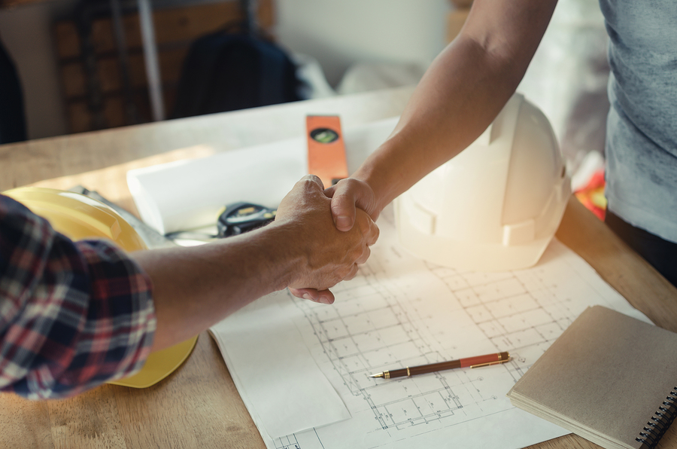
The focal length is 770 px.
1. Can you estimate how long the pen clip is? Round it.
Roughly 4 centimeters.
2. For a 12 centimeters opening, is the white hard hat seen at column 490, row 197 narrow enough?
No
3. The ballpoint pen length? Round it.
It's about 15 centimeters long.
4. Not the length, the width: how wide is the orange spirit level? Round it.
Around 5 centimeters, I'd say.
